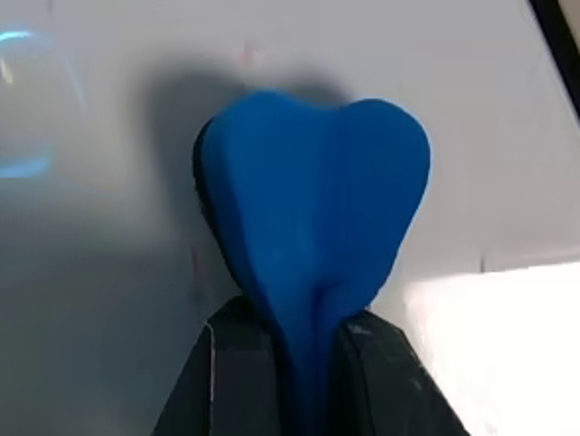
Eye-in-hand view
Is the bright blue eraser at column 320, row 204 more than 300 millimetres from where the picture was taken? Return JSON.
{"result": false}
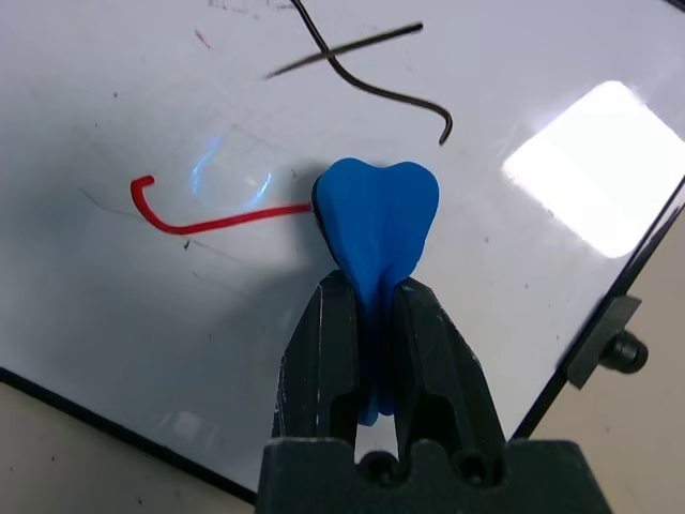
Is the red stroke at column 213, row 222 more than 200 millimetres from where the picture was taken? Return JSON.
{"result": false}
